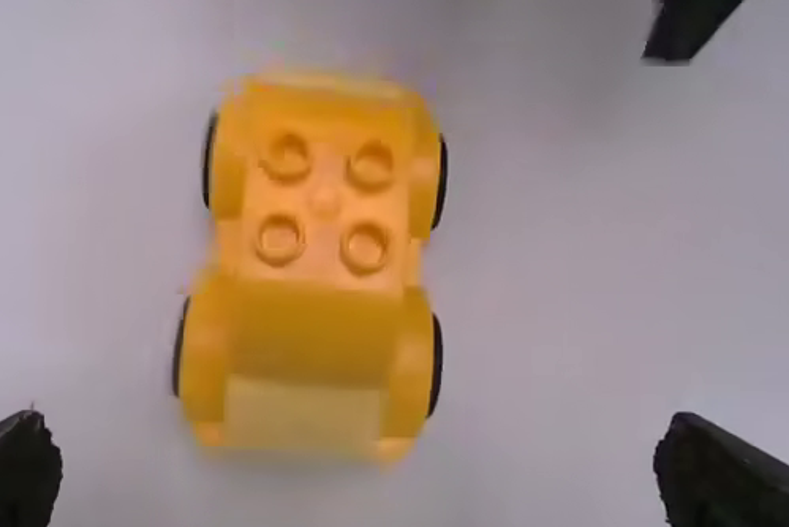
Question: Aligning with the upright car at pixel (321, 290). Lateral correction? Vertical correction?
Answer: left 0.6 cm, up 0.8 cm

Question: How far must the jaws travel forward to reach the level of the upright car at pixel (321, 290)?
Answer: 3.3 cm

